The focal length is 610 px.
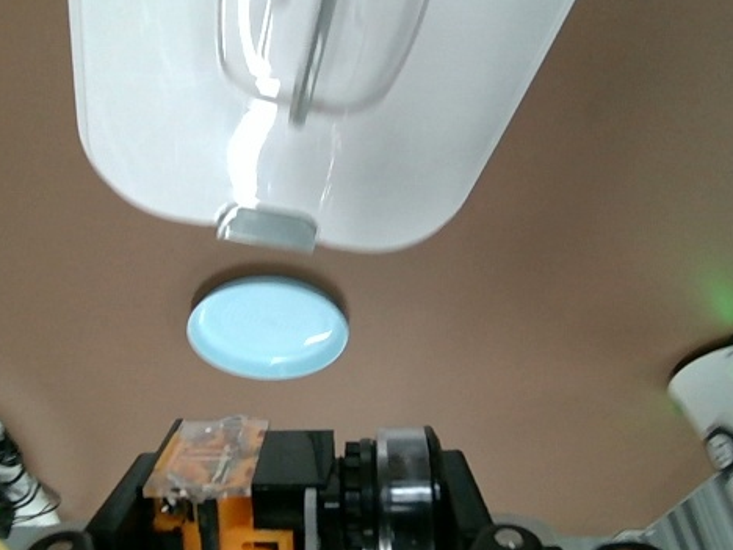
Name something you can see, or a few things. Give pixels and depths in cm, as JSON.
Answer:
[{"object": "box", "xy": [337, 47], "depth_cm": 30.6}, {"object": "switch", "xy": [267, 229], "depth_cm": 40.2}]

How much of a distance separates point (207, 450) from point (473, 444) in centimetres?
91.1

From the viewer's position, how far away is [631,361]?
0.832 m

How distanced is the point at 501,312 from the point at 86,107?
1.758 ft

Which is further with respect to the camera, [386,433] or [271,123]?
[271,123]

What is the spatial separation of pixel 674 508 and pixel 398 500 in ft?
4.463

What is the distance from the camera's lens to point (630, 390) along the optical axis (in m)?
0.894

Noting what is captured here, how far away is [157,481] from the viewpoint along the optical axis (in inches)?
5.24

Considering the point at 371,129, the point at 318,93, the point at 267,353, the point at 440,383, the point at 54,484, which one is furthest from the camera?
the point at 54,484

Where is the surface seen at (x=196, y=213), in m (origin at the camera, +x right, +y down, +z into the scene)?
(-0.112, -0.040, 0.392)

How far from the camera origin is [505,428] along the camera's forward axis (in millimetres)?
961

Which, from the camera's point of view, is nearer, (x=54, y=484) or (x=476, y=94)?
(x=476, y=94)

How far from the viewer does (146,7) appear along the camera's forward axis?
0.934ft

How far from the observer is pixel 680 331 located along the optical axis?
786 mm

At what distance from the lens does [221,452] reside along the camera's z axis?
0.142 meters

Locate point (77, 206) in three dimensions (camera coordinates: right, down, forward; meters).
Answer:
(-0.282, -0.067, 0.576)

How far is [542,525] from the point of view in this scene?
4.253 feet

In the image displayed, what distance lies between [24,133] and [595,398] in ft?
2.645
